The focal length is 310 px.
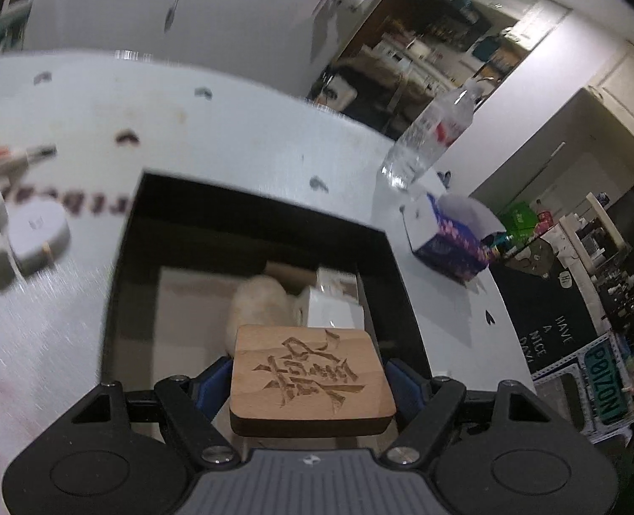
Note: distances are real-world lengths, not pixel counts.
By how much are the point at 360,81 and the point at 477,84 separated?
699 millimetres

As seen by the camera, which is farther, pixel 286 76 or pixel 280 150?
pixel 286 76

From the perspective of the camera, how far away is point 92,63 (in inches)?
12.61

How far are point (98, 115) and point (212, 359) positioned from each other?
0.30m

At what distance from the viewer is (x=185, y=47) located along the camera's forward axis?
31.54 inches

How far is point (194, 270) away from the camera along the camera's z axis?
0.23m

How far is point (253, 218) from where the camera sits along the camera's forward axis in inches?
8.85

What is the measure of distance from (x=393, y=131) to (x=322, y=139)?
785 mm

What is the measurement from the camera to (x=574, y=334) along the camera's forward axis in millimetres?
1021

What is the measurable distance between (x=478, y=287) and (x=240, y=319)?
1.354ft

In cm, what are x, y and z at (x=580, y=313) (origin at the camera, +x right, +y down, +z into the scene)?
(118.3, 20.8, 102.6)

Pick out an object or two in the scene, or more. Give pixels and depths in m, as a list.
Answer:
- flat wooden block (311, 378): 0.121 m

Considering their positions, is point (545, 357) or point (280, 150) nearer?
point (280, 150)

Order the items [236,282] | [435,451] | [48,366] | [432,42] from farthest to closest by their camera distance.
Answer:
1. [432,42]
2. [236,282]
3. [48,366]
4. [435,451]

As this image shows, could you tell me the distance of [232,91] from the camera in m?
0.43

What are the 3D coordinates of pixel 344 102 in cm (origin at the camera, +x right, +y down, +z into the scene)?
(9.8, -54.5, 100.2)

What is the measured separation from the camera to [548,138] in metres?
1.27

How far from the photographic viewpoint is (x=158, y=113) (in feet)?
1.04
